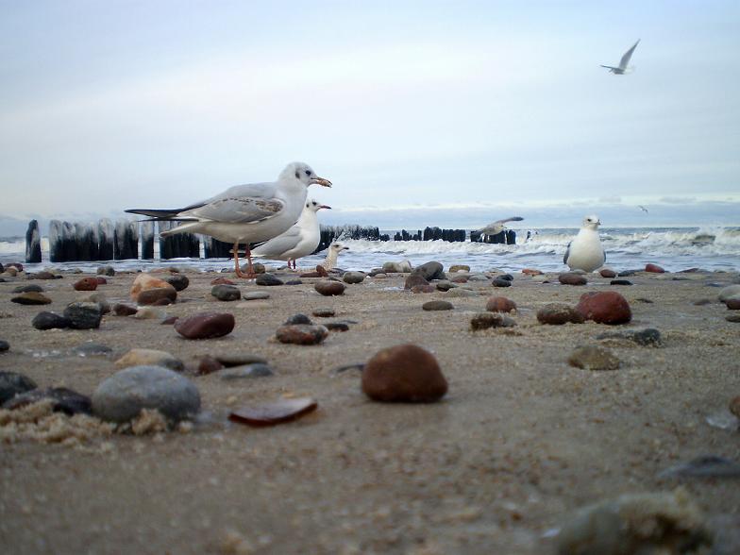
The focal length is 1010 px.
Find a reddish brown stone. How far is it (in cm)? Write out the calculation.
Position in the image: (404, 376)
Endpoints: (362, 374), (446, 380)
Span in the image = √((446 − 362)² + (380 − 374)²) = 84 px
True span ≈ 5.4 cm
Distance = focal length × true span / span in the image = 1010 × 5.4 / 84 = 64.9 cm
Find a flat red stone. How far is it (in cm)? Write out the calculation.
Position in the image: (274, 412)
Endpoints: (229, 419), (318, 404)
Span in the image = √((318 − 229)² + (419 − 404)²) = 90 px
True span ≈ 5.5 cm
Distance = focal length × true span / span in the image = 1010 × 5.5 / 90 = 61.7 cm
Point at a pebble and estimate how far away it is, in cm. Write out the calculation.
Position in the image: (145, 395)
Endpoints: (92, 395), (199, 394)
Span in the image = √((199 − 92)² + (395 − 394)²) = 107 px
True span ≈ 6.5 cm
Distance = focal length × true span / span in the image = 1010 × 6.5 / 107 = 61.4 cm
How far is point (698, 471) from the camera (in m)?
0.53
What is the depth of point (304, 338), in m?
0.88
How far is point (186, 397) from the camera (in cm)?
61.8
